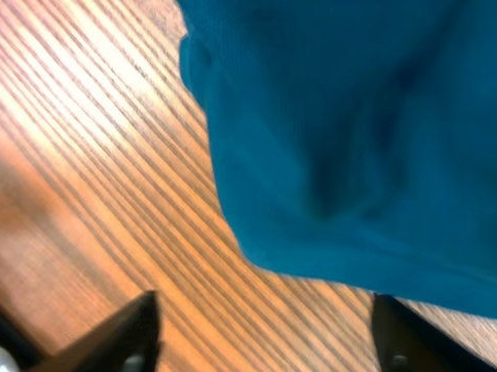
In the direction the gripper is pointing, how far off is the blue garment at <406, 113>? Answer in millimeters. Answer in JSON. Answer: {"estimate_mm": 65}
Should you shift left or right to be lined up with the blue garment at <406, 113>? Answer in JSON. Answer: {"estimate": "right"}
